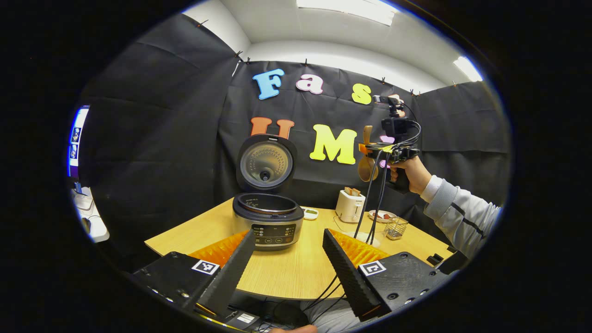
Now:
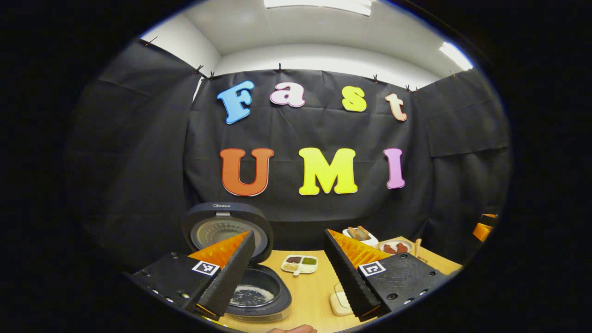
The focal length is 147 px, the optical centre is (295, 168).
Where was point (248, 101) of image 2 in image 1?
[278, 84]
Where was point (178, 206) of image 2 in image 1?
[207, 159]
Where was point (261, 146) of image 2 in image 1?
[285, 118]
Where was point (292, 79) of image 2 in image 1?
[314, 72]
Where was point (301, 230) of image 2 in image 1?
[306, 187]
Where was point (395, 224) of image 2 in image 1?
[384, 195]
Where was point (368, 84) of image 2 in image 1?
[376, 84]
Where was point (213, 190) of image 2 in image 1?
[240, 147]
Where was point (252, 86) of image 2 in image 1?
[283, 73]
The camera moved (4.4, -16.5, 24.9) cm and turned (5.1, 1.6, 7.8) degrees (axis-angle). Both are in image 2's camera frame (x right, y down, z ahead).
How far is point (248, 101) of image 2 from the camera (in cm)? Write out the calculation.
In image 1: (278, 84)
Lens distortion: too large to triangulate
Estimated depth ≈ 84.9 cm
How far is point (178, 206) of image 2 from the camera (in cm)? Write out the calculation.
In image 1: (207, 159)
Lens distortion: too large to triangulate
Estimated depth ≈ 63.3 cm
